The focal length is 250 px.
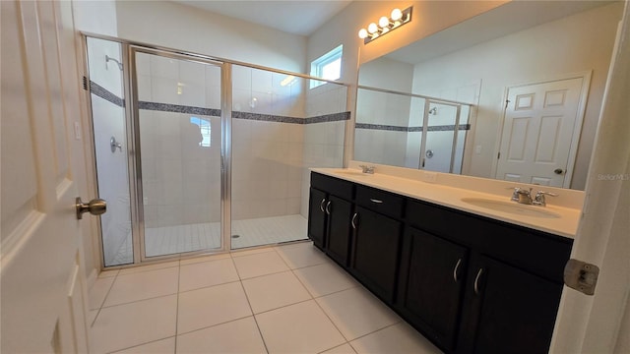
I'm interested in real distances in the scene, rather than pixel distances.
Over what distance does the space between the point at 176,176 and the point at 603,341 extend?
3175 mm

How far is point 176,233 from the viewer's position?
272 cm

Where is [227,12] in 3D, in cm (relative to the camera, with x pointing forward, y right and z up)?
(305, -107, 202)

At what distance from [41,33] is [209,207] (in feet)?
8.93

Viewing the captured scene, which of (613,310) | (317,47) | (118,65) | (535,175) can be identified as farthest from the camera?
(317,47)

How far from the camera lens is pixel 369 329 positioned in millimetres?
1533

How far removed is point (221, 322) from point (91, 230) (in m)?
1.25

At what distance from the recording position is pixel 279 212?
356 cm

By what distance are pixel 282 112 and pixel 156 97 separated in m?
1.48

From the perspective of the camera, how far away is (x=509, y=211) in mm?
1369

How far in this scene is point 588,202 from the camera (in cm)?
37

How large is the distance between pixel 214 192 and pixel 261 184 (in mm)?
700

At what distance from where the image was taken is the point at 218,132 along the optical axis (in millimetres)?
2818

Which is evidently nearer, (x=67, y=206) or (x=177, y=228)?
(x=67, y=206)

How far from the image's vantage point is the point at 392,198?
161 centimetres

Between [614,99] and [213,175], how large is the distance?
9.68ft

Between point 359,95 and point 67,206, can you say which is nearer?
point 67,206

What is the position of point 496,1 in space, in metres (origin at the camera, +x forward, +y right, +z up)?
(1.53, 1.12, 1.08)

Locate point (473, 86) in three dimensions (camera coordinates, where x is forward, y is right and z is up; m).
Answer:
(1.64, 1.05, 0.60)

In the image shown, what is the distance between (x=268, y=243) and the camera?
274cm

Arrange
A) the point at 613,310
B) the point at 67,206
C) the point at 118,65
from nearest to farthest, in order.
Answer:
the point at 613,310
the point at 67,206
the point at 118,65

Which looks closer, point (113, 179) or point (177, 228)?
point (113, 179)

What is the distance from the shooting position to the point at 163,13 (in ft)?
9.36
